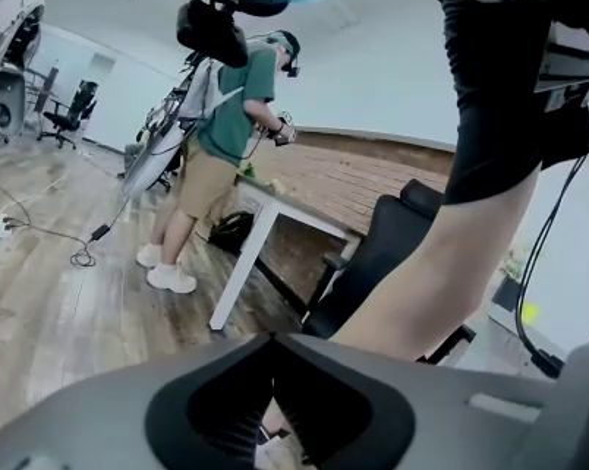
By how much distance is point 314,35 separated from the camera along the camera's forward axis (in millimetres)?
2139

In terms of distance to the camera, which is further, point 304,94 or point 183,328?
point 304,94

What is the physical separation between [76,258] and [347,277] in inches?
53.37

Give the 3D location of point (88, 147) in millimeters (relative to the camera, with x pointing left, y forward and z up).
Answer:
(3459, 2693, 1496)

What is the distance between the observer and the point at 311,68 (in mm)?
2018

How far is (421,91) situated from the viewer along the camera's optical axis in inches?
45.82

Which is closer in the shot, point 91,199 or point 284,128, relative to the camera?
point 284,128

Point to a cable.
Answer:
(52, 235)

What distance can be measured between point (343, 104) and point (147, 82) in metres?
3.95

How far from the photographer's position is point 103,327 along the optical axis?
630 mm

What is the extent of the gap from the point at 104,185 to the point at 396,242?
264.4 centimetres

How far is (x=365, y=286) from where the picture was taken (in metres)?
1.00

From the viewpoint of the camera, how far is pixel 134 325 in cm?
73.4

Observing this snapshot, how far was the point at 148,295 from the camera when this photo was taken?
94.3cm

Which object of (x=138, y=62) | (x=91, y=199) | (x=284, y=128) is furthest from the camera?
(x=138, y=62)

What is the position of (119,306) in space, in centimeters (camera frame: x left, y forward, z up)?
(74.4, 76.7, -31.9)

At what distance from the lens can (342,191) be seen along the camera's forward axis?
1618 mm

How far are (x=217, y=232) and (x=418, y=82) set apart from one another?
6.636ft
